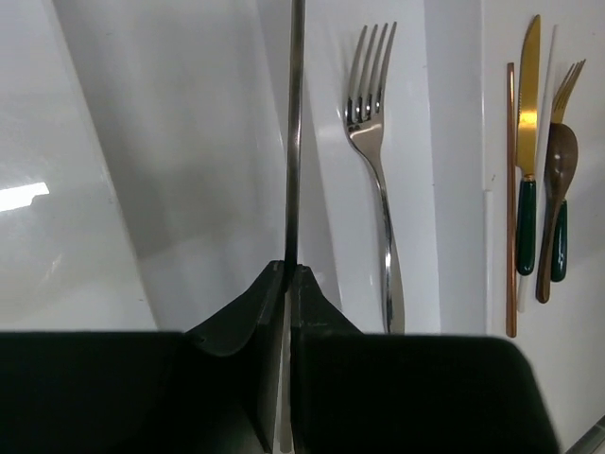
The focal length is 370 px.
(1) How far from the tips of my gripper is the silver fork seen at x=372, y=144?
Solution: 3.7 inches
